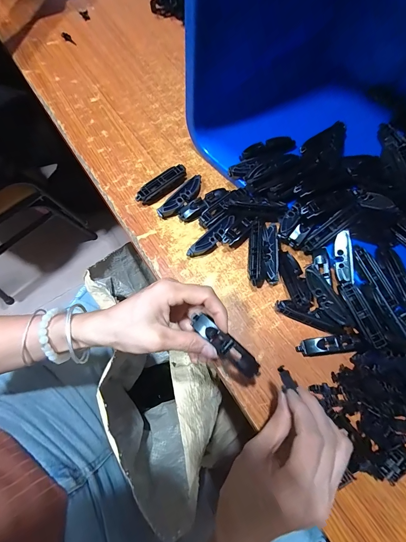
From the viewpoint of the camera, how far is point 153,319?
231 millimetres

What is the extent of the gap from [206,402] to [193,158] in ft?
1.135

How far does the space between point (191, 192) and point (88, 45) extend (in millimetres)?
370

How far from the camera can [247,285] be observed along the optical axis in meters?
0.339

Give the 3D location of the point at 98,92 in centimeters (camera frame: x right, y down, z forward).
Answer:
(-17.0, -29.0, 44.2)

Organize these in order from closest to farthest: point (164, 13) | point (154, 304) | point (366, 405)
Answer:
point (154, 304) < point (366, 405) < point (164, 13)

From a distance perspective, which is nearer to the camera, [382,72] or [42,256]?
[382,72]

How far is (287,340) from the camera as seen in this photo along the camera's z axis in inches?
12.48

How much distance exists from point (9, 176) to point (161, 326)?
23.75 inches

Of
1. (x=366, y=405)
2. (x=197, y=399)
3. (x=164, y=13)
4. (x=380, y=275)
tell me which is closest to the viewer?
(x=366, y=405)

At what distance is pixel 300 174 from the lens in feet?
1.118

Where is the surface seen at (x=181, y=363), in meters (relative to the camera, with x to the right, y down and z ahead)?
(-0.030, 0.129, 0.380)

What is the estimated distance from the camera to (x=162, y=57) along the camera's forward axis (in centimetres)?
47.5

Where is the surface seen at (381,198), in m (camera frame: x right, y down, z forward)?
(0.223, -0.091, 0.338)

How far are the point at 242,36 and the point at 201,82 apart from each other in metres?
0.067

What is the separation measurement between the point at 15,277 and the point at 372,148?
105.6cm

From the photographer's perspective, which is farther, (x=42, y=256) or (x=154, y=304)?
(x=42, y=256)

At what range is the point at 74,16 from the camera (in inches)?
19.65

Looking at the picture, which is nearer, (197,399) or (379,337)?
(379,337)

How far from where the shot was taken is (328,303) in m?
0.303

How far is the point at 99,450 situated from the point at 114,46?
2.166ft

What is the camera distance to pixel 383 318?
29.2 cm

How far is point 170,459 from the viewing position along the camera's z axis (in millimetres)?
413
